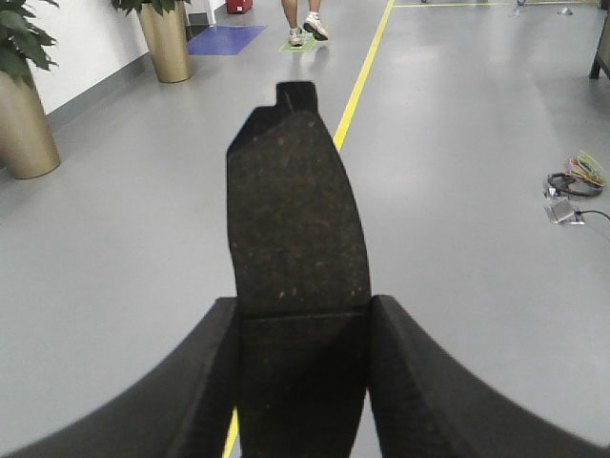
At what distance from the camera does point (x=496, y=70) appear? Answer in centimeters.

It's about 308.8 centimeters away.

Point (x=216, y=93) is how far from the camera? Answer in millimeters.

It's about 3104 millimeters away.

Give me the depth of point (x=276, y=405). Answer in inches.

About 4.9 inches from the camera.

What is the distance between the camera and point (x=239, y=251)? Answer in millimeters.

Maybe 122 millimeters.

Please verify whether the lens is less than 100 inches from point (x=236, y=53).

no

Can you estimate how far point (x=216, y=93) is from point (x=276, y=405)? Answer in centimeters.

Around 314.6 centimeters.

